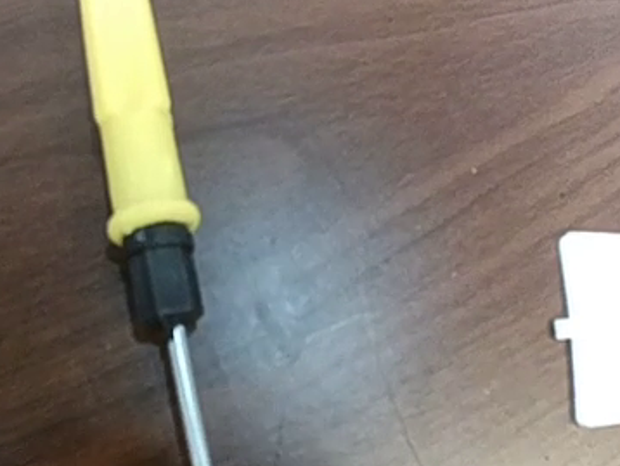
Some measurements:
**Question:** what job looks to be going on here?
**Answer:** It isn't clear, but it may be picking up or sorting items on a tabletop.

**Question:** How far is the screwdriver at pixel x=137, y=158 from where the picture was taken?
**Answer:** ~113 mm

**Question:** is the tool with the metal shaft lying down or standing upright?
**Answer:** It's lying down flat on the surface.

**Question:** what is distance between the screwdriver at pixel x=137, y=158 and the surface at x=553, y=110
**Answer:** ~115 mm

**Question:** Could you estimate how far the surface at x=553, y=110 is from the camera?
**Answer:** ~156 mm

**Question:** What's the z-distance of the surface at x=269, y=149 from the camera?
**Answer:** ~136 mm

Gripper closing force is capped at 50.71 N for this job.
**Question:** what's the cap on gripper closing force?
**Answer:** 50.71 N

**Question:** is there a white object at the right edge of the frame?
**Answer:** Yes, partly in view.

